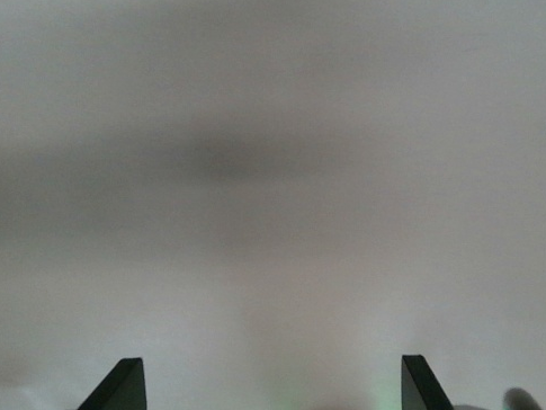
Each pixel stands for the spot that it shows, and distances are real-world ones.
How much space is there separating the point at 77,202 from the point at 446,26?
392 mm

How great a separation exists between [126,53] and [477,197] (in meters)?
0.339

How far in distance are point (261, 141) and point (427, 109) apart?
0.148 meters

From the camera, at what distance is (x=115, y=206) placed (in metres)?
0.465

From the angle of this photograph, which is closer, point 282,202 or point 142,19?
point 142,19

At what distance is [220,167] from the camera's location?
0.421 meters

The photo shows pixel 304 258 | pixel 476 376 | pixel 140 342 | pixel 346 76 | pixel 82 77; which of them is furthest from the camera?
pixel 140 342

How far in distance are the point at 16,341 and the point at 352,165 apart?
520 millimetres

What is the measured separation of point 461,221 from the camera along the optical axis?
1.347ft

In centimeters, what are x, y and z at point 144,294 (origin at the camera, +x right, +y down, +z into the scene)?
(-15.1, 10.6, 52.6)

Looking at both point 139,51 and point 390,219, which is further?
point 390,219

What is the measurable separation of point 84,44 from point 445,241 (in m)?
0.378

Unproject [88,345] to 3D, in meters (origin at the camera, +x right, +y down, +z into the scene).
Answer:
(-0.243, 0.186, 0.591)

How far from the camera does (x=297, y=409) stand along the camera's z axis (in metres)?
0.601

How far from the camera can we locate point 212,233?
0.464 metres

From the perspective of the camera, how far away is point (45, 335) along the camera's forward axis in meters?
0.592

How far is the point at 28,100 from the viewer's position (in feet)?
1.367

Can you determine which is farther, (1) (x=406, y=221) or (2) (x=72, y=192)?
(2) (x=72, y=192)

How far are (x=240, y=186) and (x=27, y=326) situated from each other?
373mm

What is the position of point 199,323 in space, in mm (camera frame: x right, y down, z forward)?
(-88, 145, 538)

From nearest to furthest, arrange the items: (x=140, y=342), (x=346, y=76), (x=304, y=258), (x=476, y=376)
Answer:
(x=346, y=76) < (x=304, y=258) < (x=476, y=376) < (x=140, y=342)

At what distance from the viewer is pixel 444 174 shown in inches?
15.30

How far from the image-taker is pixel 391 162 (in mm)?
392
